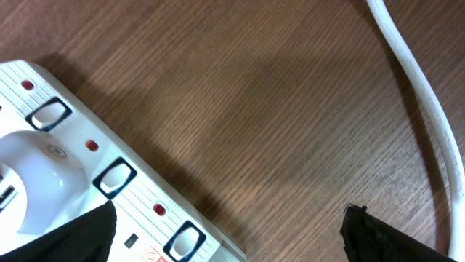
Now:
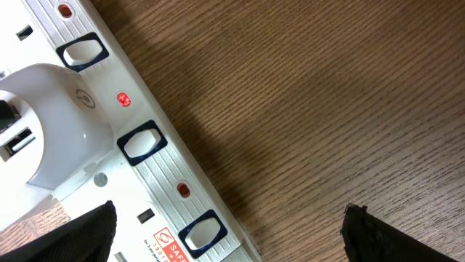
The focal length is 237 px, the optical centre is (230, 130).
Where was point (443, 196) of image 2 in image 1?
[378, 158]
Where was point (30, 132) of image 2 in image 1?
[13, 189]
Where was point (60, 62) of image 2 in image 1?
[30, 127]
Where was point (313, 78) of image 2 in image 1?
[248, 90]
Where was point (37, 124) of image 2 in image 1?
[18, 180]
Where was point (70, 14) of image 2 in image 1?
[32, 86]
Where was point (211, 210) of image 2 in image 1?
[188, 221]
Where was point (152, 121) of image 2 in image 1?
[120, 157]
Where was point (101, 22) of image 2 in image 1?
[61, 86]
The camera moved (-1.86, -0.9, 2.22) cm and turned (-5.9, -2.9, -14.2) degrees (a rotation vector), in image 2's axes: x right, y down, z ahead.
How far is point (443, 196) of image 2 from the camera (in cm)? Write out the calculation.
Match in image 1: (378, 158)
Lens distortion: small
With the camera's turn undone = (378, 158) rotated by (5.9, 2.9, 14.2) degrees = (384, 172)
Parallax in x = 384 - 443 = -59 px
Pixels from centre = 384 - 230 = 154 px
Depth = (focal length * move right - pixels from centre * move ahead) / parallax = (237 * (-1.86) - 154 * 2.22) / (-59) = (-440.82 - 341.88) / (-59) = -782.7 / (-59) = 13.3 cm
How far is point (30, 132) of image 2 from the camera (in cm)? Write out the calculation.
Match in image 1: (13, 189)
Lens distortion: small
With the camera's turn undone = (13, 189) rotated by (5.9, 2.9, 14.2) degrees = (31, 112)
Parallax in y = 112 - 132 = -20 px
Pixels from centre = 112 - 130 = -18 px
Depth = (focal length * move down - pixels from centre * move ahead) / parallax = (237 * (-0.9) - (-18) * 2.22) / (-20) = (-213.3 - (-39.96)) / (-20) = -173.34 / (-20) = 8.7 cm
